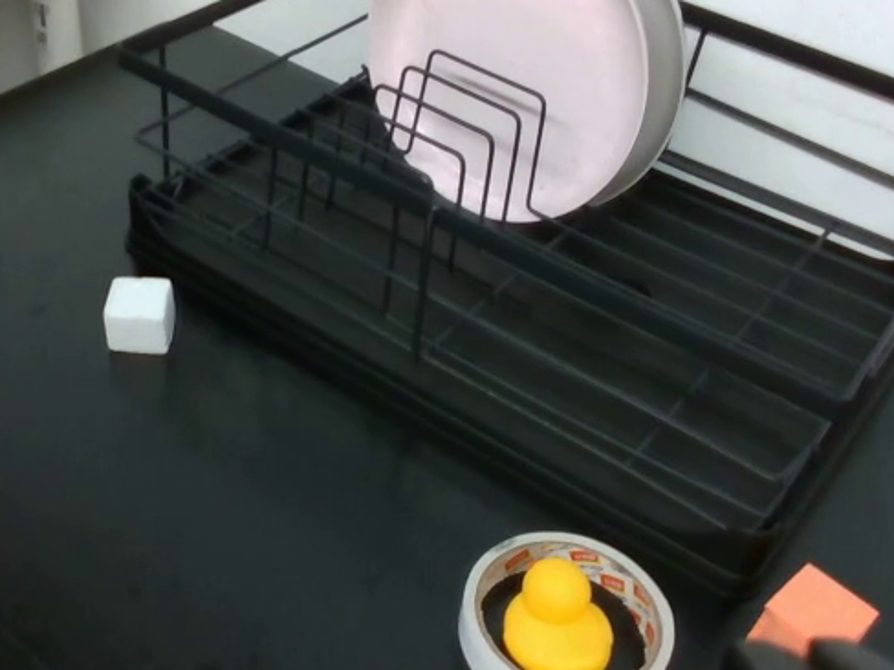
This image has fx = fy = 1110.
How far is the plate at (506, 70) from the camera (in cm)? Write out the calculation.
True size ≈ 17.4 cm
Edge pixels: (376, 90), (647, 90)
Size in the image = 647 - 376 = 271 px
Depth = focal length * true size / size in the image = 1110 * 17.4 / 271 = 71.3 cm
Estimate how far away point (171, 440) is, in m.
0.59
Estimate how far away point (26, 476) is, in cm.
56.8
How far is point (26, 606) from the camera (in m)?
0.52
